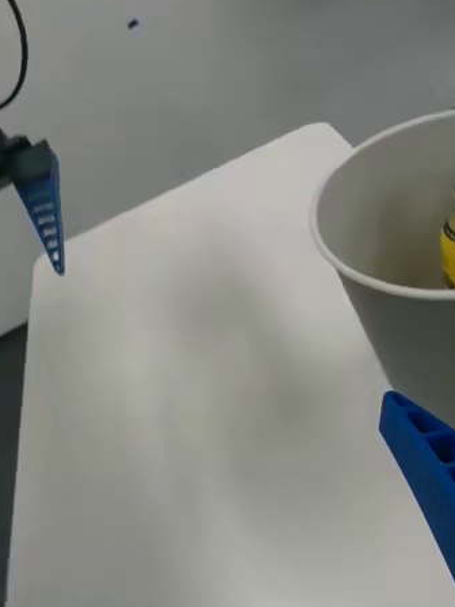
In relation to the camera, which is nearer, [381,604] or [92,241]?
[381,604]

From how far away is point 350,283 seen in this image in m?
0.393

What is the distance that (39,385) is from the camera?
739mm

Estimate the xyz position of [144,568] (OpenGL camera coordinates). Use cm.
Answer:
(-8.0, -25.2, -52.3)

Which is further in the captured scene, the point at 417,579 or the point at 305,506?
the point at 305,506

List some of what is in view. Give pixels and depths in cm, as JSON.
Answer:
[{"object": "gray bin", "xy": [406, 268], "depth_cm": 54.7}]

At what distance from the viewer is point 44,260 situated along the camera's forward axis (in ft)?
3.145

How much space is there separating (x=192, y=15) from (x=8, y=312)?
1247 millimetres

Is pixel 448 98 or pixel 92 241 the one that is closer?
pixel 92 241

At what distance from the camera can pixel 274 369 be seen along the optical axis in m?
0.628

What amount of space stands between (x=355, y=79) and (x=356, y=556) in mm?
1695

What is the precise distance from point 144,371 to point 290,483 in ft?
0.813

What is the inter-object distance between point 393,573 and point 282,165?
24.93 inches

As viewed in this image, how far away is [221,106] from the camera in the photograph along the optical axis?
1.723 metres

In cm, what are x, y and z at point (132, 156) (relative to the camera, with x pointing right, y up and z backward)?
(-32.0, 49.4, -173.9)

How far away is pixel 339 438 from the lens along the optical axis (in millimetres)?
545

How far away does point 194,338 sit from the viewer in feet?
2.317

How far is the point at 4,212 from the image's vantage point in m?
1.731
